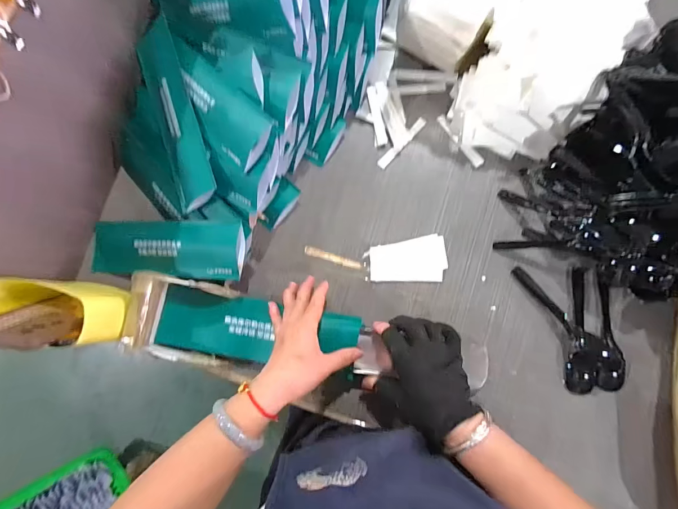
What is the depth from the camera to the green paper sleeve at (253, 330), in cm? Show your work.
Edge pixels: (161, 310), (356, 346)
True size across the view ≈ 26.8 cm
Size in the image = √((356 − 161)² + (346 − 310)²) = 198 px
Focal length ≈ 340 px
Distance = focal length × true size ÷ size in the image = 340 × 26.8 ÷ 198 = 46.0 cm
